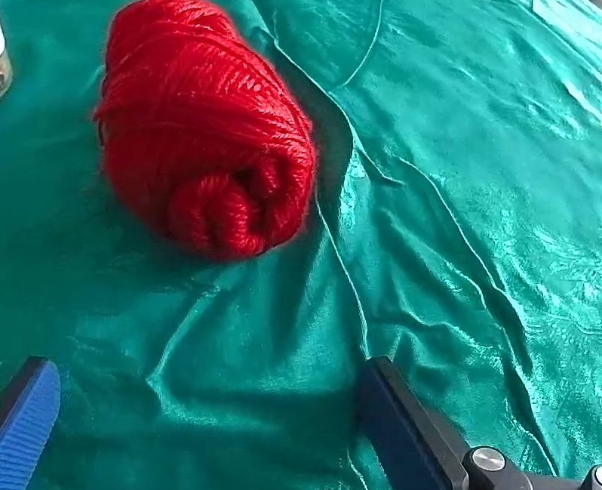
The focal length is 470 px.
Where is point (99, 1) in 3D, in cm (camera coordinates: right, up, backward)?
(-13.0, 16.9, -26.6)

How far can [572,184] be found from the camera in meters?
0.193

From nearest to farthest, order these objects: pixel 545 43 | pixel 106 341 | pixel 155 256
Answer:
pixel 106 341 < pixel 155 256 < pixel 545 43

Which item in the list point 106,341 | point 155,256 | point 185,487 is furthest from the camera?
point 155,256

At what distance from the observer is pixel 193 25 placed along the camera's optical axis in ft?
0.452

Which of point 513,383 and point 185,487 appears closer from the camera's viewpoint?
point 185,487

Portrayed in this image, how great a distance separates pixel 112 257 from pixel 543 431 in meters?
0.145

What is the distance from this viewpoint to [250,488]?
0.334 ft

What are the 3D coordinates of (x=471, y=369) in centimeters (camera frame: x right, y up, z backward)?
(5.1, -3.6, -12.8)

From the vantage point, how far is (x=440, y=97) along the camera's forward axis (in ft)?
0.725

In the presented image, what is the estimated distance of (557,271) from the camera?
0.518 ft

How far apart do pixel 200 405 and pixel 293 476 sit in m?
0.030

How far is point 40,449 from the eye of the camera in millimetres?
88

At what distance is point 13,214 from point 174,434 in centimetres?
10.1

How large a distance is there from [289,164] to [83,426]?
3.42 inches

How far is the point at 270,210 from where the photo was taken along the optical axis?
0.416ft

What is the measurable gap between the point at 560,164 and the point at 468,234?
0.087m

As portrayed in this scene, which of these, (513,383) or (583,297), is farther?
(583,297)

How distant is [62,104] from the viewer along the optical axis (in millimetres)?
188

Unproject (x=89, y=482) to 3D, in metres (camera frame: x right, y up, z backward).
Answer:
(-0.049, -0.060, -0.096)

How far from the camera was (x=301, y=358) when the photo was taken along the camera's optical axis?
0.125 metres

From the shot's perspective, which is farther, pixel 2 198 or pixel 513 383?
pixel 2 198

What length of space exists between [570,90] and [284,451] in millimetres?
277
